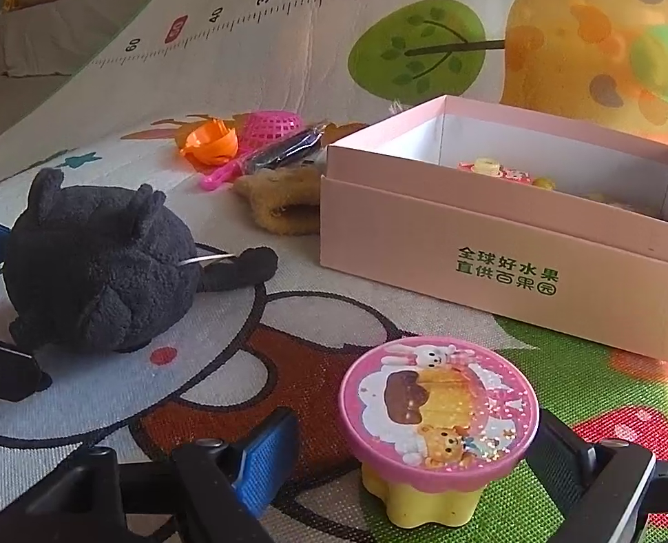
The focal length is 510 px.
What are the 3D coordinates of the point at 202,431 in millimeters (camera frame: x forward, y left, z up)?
(178, 50, -57)

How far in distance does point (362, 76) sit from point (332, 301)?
0.389m

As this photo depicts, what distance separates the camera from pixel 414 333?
23.2cm

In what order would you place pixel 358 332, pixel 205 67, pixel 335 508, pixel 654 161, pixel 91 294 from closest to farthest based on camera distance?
pixel 335 508 < pixel 91 294 < pixel 358 332 < pixel 654 161 < pixel 205 67

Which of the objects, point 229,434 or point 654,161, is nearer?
point 229,434

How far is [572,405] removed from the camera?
187 millimetres

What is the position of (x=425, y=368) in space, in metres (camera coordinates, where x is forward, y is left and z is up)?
(0.128, -0.023, -0.025)

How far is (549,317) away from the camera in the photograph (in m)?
0.222

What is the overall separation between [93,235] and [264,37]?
543 mm

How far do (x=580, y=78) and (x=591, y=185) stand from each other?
0.164m

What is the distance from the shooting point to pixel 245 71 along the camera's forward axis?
25.33 inches

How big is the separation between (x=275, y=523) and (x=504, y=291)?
0.480ft

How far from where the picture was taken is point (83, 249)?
177 mm

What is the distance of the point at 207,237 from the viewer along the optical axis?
31.3cm

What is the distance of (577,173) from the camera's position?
35.6cm

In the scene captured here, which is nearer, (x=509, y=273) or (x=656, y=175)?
(x=509, y=273)

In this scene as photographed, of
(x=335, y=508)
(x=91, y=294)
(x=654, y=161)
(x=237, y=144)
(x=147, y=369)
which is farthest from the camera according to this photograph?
(x=237, y=144)

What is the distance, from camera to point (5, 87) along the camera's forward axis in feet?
4.676

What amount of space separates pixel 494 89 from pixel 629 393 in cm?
38.0

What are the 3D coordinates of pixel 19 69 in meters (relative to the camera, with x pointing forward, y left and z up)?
(1.583, 1.230, 0.769)

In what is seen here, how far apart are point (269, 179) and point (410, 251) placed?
14.3 cm

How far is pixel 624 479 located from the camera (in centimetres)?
7.0

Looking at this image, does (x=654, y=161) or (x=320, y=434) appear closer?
(x=320, y=434)
